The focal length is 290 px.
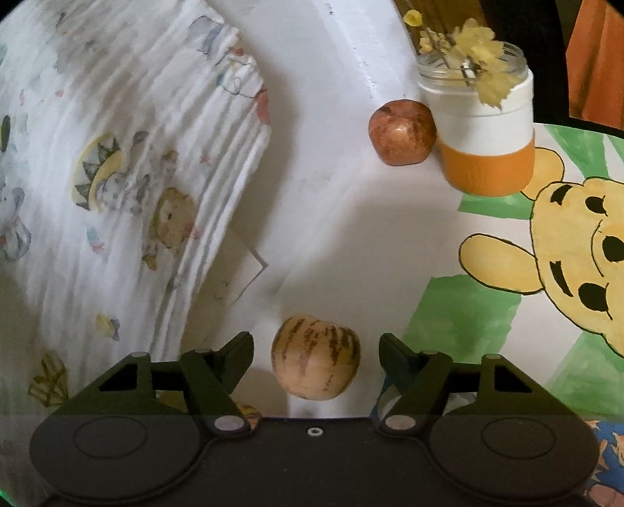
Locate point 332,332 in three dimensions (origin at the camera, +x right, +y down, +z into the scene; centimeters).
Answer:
(0.8, 3.2, 14.4)

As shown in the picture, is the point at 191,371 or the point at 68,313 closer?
the point at 191,371

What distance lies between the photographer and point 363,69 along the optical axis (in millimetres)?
252

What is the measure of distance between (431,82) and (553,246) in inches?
5.29

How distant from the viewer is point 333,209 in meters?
0.261

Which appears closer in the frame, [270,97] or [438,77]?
[438,77]

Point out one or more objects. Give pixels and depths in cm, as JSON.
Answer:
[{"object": "orange-and-white jar", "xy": [482, 140], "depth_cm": 15.4}, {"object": "white tabletop", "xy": [343, 218], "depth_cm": 24.9}, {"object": "reddish-brown apple-like fruit", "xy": [403, 133], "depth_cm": 21.9}]

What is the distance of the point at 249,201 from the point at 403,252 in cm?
11.8

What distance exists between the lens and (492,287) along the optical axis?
157 millimetres

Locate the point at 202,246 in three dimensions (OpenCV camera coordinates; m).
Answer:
(-0.063, -0.012, 0.155)

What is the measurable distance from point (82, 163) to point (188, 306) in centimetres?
9.7

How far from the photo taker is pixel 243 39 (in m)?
0.158

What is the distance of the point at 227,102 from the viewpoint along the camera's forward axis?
0.471 ft

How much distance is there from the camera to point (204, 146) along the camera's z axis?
0.462 feet

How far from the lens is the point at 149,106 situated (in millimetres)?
109

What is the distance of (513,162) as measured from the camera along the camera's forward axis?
15.9 cm

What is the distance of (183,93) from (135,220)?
7.1 centimetres

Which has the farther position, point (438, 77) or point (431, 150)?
point (431, 150)
